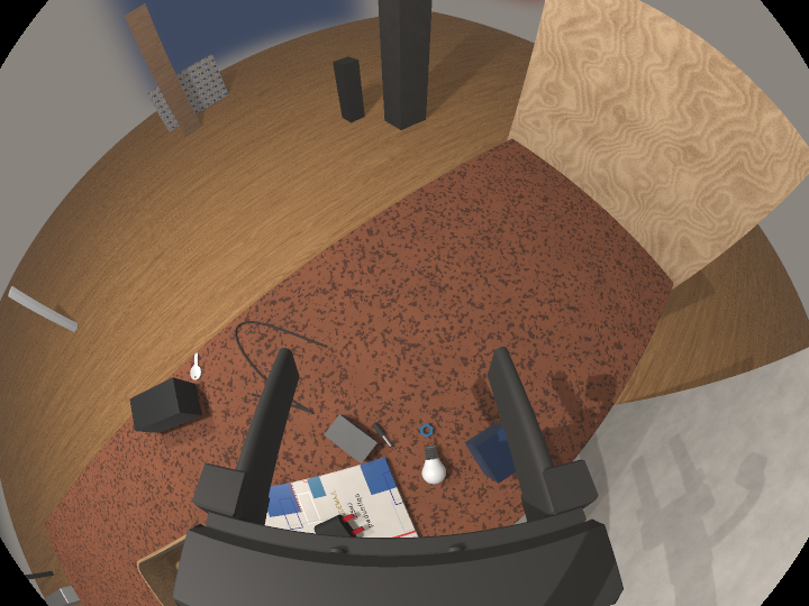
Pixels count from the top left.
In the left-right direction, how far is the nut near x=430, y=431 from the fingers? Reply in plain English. Looks like 4.4 centimetres to the right.
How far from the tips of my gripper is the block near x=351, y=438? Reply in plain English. Around 24.9 centimetres to the block near x=351, y=438.
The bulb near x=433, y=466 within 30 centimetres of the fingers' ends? yes
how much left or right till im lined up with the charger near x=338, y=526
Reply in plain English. From here, 7.7 centimetres to the left.
